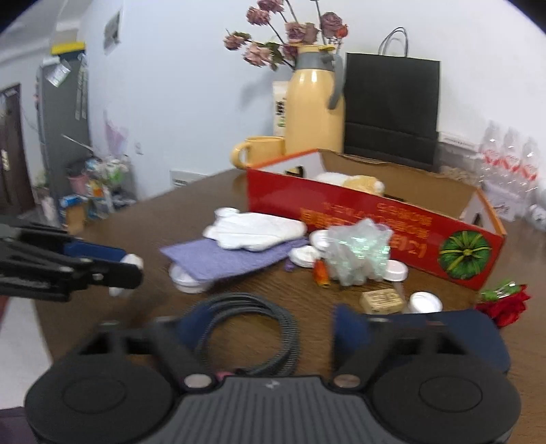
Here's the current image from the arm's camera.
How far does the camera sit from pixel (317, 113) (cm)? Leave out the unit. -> 47.7
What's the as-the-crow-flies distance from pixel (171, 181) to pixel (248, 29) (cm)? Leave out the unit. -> 91.0
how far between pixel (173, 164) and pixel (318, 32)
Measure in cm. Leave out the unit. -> 103.7
